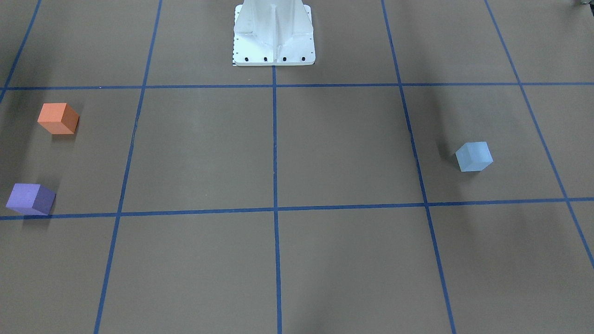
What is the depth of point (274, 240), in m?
0.803
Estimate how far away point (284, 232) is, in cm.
80.8
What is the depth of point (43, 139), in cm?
88.1
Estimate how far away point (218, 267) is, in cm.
76.8
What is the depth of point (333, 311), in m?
0.735
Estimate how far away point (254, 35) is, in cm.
105.4
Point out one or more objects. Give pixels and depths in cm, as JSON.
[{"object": "purple foam block", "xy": [25, 199], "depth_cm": 75.0}]
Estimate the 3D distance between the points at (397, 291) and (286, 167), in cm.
41.6
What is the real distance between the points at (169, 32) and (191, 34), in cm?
7.5
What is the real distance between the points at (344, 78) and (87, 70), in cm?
79.2
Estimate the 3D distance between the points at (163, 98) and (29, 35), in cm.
50.1
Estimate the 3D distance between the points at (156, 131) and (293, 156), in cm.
39.5
